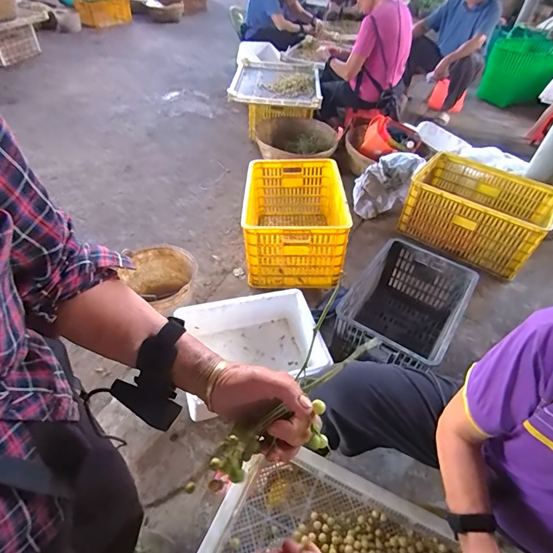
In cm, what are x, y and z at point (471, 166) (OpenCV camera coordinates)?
(101.3, -56.8, 184.3)

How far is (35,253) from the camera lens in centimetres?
28.5

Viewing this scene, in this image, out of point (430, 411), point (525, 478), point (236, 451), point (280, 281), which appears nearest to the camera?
point (525, 478)

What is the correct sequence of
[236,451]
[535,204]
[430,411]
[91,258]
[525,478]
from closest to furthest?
1. [91,258]
2. [525,478]
3. [430,411]
4. [236,451]
5. [535,204]

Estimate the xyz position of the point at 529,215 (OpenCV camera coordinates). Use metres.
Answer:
(1.236, -0.298, 1.739)

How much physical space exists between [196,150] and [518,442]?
262.0cm

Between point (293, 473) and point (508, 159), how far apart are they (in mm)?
2099

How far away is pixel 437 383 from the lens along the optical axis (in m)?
0.76

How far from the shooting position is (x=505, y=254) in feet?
5.21

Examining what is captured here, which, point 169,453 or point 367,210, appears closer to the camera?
point 169,453

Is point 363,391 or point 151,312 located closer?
point 151,312

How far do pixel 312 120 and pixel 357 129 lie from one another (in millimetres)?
331

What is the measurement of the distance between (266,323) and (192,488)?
0.59m

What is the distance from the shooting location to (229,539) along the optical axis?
67.6cm

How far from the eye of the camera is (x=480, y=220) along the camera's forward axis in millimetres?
1579

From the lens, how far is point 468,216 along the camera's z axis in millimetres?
1595

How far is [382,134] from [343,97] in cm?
59.3

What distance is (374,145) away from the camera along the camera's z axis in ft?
6.69

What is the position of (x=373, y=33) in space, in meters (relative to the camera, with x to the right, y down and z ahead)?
(0.604, -1.519, 2.221)

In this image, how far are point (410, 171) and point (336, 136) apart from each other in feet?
1.85

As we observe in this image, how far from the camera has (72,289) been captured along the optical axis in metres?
0.34

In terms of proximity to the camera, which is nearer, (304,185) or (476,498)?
(476,498)

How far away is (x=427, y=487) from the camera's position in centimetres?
107.8
